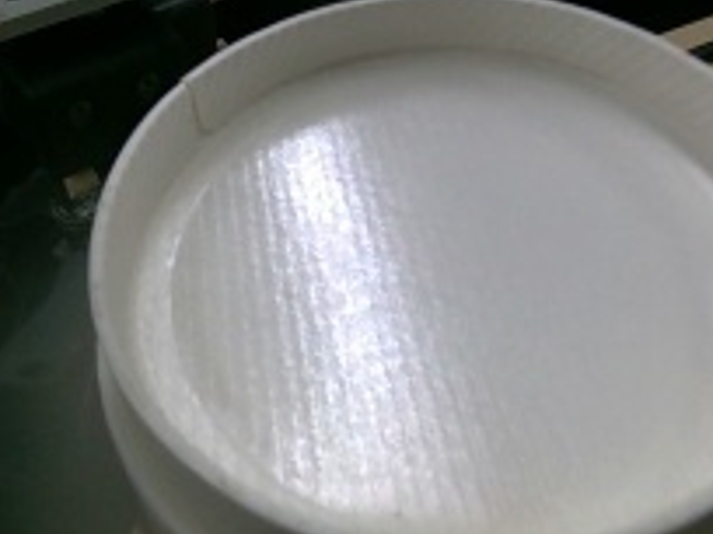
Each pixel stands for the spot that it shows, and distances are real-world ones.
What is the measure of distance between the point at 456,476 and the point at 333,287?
0.92 inches

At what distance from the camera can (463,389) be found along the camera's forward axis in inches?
2.94

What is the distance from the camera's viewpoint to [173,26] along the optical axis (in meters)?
0.190

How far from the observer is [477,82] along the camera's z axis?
10.1 cm

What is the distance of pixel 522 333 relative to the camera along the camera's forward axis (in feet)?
0.256

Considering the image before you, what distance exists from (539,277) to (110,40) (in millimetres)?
146

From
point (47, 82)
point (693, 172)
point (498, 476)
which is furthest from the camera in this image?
point (47, 82)

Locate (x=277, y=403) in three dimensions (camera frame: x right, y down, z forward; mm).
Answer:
(-7, 13, 73)

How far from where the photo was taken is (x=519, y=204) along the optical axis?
87 millimetres

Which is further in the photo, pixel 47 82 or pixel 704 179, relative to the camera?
pixel 47 82

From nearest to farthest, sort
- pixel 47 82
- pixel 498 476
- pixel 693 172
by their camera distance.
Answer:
1. pixel 498 476
2. pixel 693 172
3. pixel 47 82

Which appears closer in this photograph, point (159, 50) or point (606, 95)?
point (606, 95)

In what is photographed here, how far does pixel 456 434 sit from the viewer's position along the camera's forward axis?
0.072 meters

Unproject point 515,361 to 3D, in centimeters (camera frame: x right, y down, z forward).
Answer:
(1.6, 0.9, 7.6)

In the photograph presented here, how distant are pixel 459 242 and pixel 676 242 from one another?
0.079 feet

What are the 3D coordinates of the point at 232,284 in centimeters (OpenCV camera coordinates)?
(-1.3, 0.2, 8.0)

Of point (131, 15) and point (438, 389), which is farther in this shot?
point (131, 15)

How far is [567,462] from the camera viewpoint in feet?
0.228

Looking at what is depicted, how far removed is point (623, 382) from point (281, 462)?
0.111 ft

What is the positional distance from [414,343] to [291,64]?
4.3 cm

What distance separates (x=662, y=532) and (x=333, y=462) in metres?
0.028

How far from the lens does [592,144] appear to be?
93 mm

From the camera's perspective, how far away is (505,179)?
0.292ft
